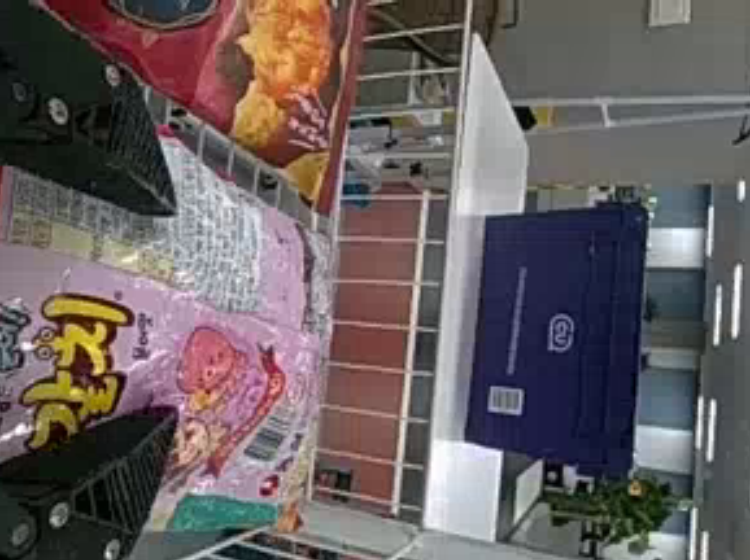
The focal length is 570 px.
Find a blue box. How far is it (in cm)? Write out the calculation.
Pixel: (564, 265)
Edge pixels: (548, 457), (567, 212)
Size in the image = √((567 - 548)² + (457 - 212)²) = 246 px
Actual size ≈ 49.4 cm
Distance from the camera = focal length × actual size / size in the image = 570 × 49.4 / 246 = 114.5 cm
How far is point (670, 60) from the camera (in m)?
1.861
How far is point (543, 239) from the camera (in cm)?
116.9
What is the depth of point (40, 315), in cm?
15.4
